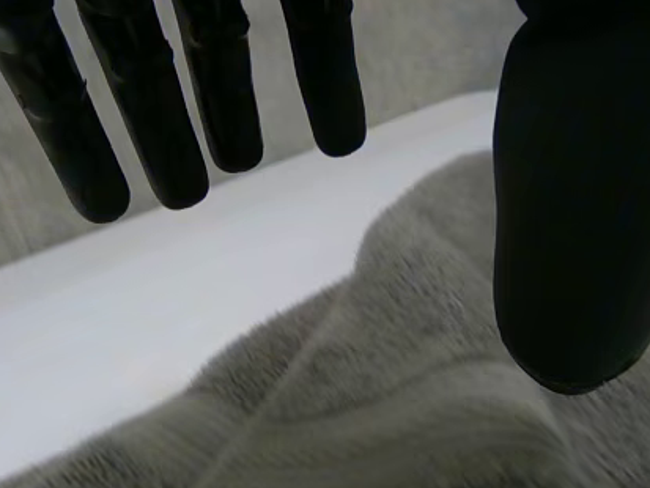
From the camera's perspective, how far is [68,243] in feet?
2.032

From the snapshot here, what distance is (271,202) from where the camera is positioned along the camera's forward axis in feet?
1.945

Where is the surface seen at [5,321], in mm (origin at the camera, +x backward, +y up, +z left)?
(-439, -57, 231)

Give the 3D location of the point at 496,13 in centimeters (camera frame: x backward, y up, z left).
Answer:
(-96.0, 34.9, -26.0)

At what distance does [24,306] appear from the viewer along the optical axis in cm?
46.5

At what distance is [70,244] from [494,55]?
0.694m

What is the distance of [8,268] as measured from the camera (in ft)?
1.906

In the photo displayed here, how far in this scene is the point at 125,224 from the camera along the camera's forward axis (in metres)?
0.645

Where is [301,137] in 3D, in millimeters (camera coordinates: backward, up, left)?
(-783, 132, 30)

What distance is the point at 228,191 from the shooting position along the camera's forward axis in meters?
0.678

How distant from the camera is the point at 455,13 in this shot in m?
0.910

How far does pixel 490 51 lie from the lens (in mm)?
964

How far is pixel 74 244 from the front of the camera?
607mm

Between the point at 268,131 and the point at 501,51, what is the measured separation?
44.2 cm

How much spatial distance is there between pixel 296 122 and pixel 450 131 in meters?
0.195
